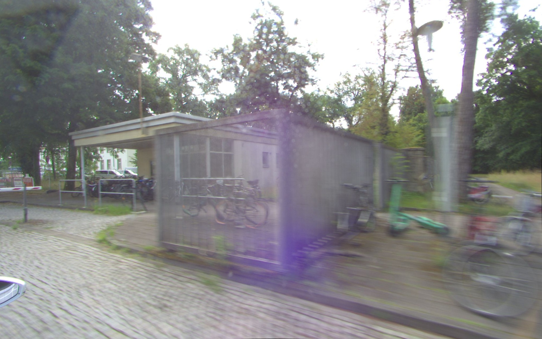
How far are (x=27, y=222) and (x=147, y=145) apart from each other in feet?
32.3

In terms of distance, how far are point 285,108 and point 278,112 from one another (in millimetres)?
109

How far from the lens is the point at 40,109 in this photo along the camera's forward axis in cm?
1743

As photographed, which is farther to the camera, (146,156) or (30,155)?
(30,155)

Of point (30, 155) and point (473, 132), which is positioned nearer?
point (473, 132)

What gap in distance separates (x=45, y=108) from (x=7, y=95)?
217 cm

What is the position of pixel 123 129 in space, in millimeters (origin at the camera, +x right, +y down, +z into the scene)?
(-7525, -2218, 14102)

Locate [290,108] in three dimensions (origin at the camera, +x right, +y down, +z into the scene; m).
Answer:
(0.26, -0.87, 3.77)

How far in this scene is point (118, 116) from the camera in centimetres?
2044

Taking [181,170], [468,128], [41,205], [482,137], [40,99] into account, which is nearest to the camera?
[181,170]

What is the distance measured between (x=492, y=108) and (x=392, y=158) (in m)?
37.0

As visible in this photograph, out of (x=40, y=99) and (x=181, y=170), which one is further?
(x=40, y=99)

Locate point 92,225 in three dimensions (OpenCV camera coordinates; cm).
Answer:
(-491, 135, 760)

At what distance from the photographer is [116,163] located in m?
61.9

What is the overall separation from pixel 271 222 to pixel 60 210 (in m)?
9.60

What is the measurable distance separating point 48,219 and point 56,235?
3373mm

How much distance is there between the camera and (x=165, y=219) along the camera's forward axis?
520cm

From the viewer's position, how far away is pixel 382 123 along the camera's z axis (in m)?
26.6

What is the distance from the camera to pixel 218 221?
7.46 m

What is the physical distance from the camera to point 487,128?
1542 inches

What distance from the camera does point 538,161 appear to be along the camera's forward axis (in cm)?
3388

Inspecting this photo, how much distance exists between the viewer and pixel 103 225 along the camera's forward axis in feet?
25.1

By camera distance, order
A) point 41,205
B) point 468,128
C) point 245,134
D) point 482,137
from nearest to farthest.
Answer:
1. point 245,134
2. point 468,128
3. point 41,205
4. point 482,137
